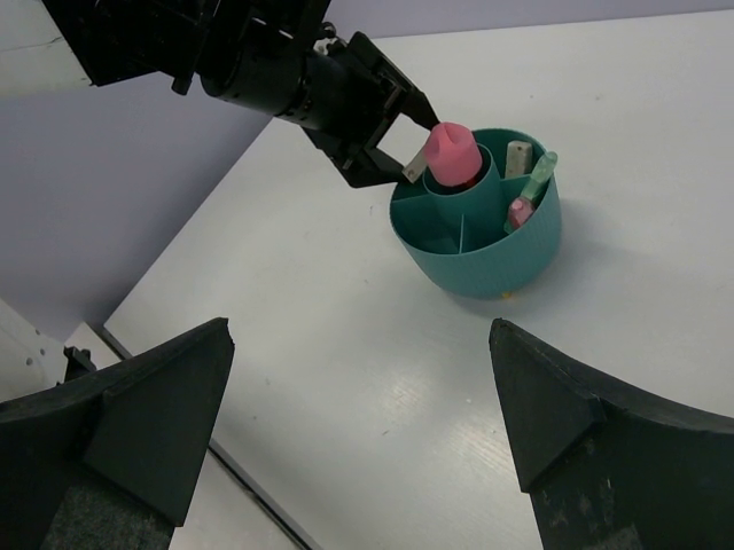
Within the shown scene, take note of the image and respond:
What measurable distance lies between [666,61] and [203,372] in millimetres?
588

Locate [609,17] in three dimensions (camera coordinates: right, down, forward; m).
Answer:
(0.303, -0.331, 0.580)

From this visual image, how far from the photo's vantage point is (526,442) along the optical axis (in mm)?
113

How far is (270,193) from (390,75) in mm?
409

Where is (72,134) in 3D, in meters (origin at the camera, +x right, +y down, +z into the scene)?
(-0.460, -0.207, 0.672)

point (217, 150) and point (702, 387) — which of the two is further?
point (217, 150)

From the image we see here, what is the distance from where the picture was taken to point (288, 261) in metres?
0.602

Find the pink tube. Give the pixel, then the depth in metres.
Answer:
[451, 152], 0.345 metres

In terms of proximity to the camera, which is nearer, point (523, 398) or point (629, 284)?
point (523, 398)

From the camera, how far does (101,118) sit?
0.695 meters

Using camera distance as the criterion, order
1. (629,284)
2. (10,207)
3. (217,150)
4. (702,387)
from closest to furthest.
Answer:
(702,387) → (629,284) → (10,207) → (217,150)

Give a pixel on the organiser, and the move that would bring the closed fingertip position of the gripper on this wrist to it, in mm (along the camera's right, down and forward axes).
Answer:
[504, 258], offset (109, -30, 216)

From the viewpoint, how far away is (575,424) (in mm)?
85

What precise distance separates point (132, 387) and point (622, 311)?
38.1 centimetres

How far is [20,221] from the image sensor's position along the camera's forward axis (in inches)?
25.65

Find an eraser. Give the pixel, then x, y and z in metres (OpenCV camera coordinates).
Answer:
(517,158), at (0.127, -0.102, 0.405)

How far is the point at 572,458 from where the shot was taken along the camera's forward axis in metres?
0.086

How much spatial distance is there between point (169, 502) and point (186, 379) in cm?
2.8

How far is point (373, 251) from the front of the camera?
54.1cm

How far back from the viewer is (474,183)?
1.214ft
